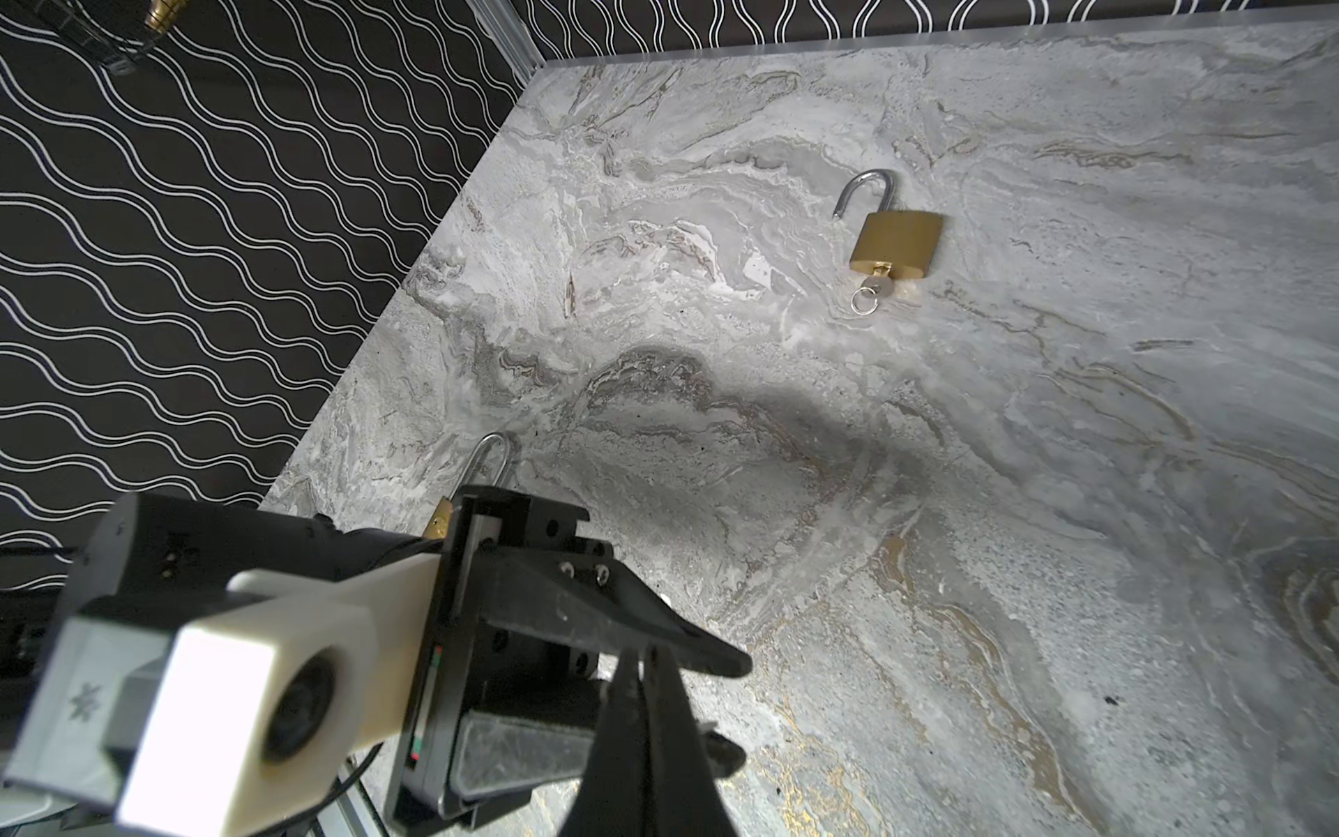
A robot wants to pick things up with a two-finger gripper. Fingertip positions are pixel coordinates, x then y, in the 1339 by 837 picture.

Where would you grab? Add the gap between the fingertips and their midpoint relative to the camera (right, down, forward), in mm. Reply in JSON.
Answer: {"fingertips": [[840, 253], [952, 259]], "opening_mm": 71, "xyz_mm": [174, -98, 328]}

